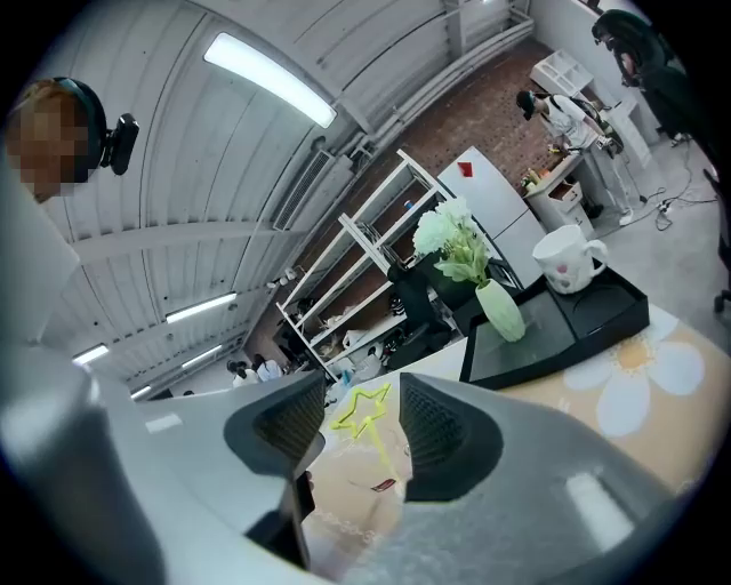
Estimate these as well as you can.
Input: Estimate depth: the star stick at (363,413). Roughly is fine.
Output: Roughly 0.4m.
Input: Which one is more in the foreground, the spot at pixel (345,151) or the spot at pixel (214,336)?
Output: The spot at pixel (345,151).
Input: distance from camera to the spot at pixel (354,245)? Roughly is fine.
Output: Roughly 2.7m.
